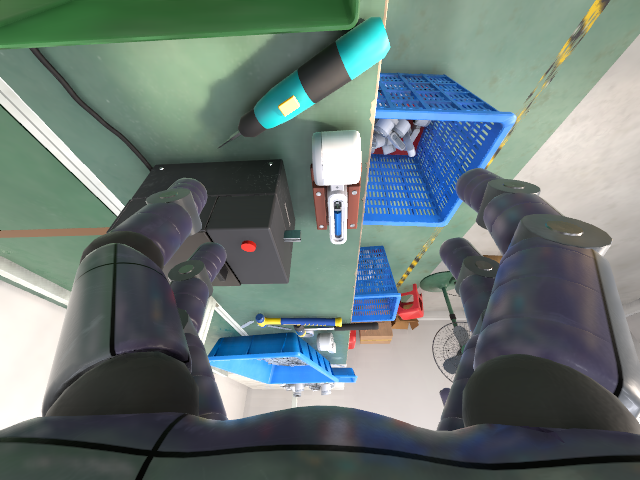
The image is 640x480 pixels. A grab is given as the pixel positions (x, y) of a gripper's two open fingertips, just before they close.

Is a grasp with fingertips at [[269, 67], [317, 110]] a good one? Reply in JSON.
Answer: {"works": true}

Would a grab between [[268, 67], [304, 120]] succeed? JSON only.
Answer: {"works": true}

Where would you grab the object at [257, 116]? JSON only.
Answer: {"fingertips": [[271, 70], [301, 117]]}

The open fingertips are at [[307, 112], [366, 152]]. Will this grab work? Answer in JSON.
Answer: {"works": false, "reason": "slips"}

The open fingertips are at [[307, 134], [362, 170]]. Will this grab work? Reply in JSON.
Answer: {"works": true}

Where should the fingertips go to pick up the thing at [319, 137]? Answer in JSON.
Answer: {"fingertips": [[305, 156], [368, 153]]}

